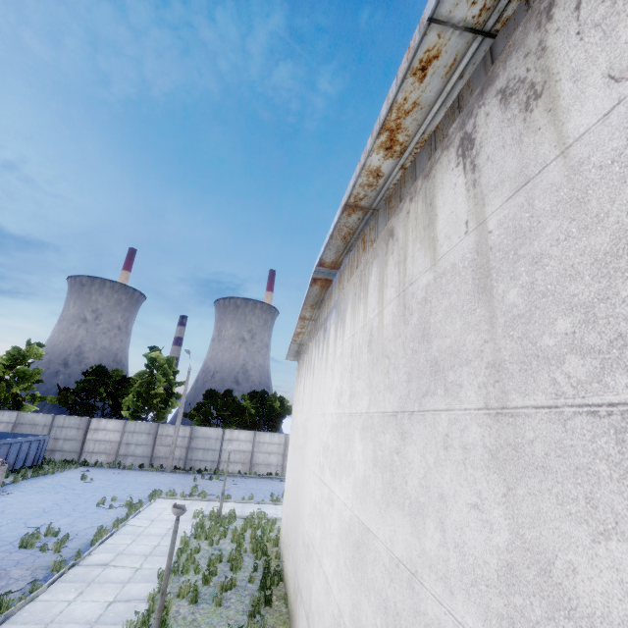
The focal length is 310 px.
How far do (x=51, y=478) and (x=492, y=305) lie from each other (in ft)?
95.3

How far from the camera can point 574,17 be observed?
1.83 m

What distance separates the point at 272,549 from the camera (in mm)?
12992

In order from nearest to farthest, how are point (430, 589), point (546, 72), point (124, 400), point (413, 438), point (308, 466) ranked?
point (546, 72)
point (430, 589)
point (413, 438)
point (308, 466)
point (124, 400)

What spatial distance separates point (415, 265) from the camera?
11.5 feet

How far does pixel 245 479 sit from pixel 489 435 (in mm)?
28658

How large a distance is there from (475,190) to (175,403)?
119ft

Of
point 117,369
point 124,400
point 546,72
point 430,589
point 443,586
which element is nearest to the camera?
point 546,72

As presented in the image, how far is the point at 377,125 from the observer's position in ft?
11.9

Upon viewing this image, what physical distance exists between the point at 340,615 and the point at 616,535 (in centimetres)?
467

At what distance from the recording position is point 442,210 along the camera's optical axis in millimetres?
3084

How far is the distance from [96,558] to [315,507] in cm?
937

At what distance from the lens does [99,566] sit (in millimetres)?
10383

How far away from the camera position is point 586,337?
1.51m

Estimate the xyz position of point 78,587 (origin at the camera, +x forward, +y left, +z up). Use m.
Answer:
(9.13, 6.86, -7.95)

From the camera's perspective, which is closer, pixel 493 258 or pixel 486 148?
pixel 493 258

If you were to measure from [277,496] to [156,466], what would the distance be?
42.0 feet

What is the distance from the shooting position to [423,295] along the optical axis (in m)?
3.24

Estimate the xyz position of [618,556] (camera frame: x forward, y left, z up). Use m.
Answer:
(1.26, -1.23, -0.98)

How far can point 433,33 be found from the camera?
2.59m

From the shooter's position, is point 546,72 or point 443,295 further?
point 443,295

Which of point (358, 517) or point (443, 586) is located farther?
point (358, 517)

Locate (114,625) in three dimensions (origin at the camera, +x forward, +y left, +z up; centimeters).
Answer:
(770, 489, -764)
